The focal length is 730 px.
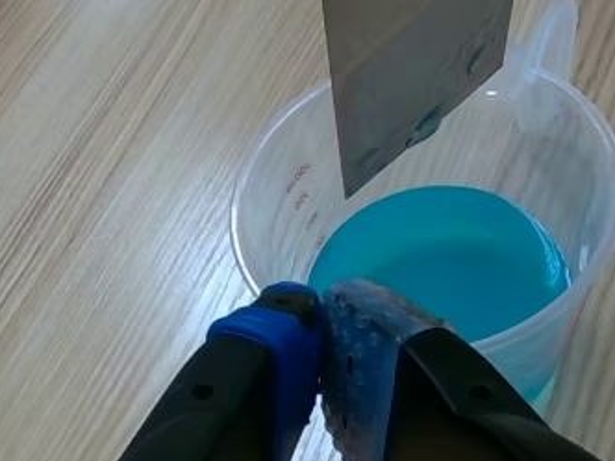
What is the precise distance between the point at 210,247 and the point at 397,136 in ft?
0.53

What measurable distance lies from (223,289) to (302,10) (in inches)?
5.98

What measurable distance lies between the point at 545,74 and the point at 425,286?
0.252ft

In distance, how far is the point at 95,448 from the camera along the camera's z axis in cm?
25.2

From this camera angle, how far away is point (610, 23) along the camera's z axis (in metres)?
0.31

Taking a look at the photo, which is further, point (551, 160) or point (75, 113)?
point (75, 113)

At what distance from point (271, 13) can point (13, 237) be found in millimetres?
161

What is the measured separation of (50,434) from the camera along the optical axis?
25.9 cm

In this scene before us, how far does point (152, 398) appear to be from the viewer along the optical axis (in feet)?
0.84

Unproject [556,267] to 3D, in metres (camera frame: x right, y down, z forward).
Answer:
(0.073, 0.011, 0.218)

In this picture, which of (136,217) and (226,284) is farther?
(136,217)

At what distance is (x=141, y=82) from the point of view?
0.35m

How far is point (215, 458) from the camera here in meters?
0.08

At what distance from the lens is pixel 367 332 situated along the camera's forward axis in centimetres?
10.6

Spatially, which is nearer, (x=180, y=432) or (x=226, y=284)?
(x=180, y=432)

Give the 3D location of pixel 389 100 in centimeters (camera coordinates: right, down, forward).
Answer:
(1.5, -2.3, 13.3)

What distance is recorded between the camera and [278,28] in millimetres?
352

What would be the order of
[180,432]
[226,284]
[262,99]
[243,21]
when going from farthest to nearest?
[243,21] > [262,99] > [226,284] > [180,432]

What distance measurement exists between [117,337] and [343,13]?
19.7 centimetres

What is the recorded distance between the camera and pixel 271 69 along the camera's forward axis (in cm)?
33.8

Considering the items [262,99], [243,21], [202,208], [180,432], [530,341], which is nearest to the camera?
[180,432]

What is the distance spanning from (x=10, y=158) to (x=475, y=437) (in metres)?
0.32

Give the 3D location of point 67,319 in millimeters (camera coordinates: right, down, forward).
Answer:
(-97, 36, 286)
